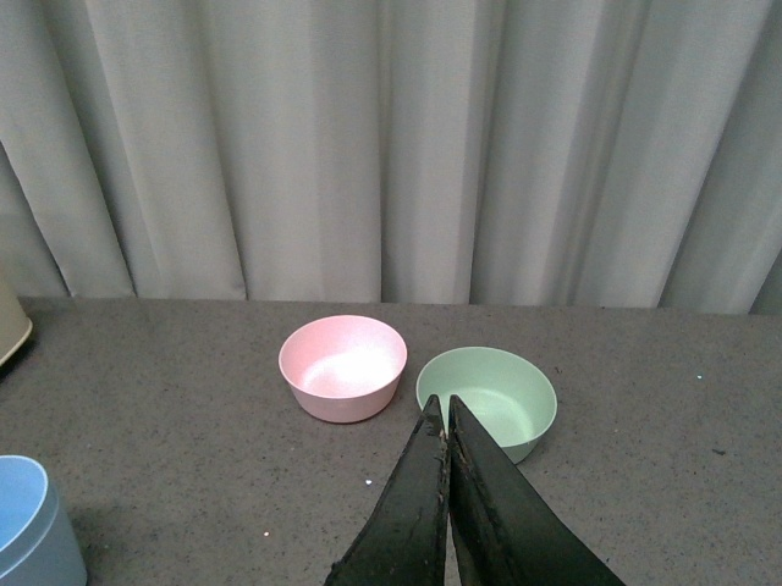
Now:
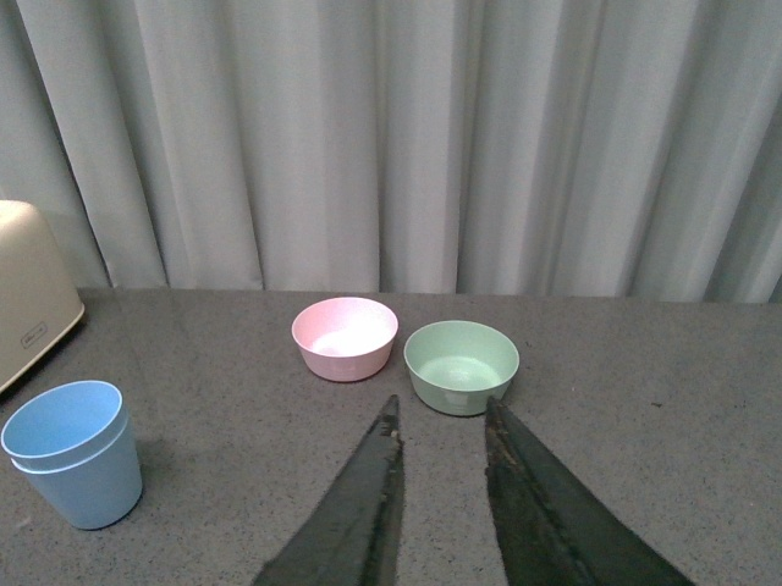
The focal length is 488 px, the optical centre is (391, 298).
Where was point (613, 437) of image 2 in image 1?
[673, 499]
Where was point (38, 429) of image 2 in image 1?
out of view
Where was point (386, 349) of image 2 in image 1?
[393, 385]
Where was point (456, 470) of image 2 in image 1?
hidden
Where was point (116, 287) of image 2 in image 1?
[74, 296]
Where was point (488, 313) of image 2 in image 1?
[507, 329]
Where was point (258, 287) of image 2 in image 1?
[240, 297]
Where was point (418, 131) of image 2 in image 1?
[429, 115]
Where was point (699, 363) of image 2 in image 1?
[760, 394]
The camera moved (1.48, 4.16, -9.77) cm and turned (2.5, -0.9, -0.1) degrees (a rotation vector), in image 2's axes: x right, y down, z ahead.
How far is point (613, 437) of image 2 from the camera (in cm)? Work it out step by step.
Same point in image 1: (673, 499)
Lens distortion: small
With the camera's turn undone = (673, 499) rotated by (-2.5, 0.9, 0.1) degrees = (689, 527)
Disparity in y = 527 − 437 = 90 px
Pixels from centre = 527 − 298 = 229 px
Depth = (focal length × move down − pixels from centre × move ahead) / disparity = (488 × 4.16 − 229 × (-9.77)) / 90 = (2030.08 − (-2237.33)) / 90 = 4267.41 / 90 = 47.4 cm
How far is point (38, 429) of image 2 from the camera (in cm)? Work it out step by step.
Same point in image 1: out of view, so can't triangulate
Estimated depth ≈ 37.0 cm
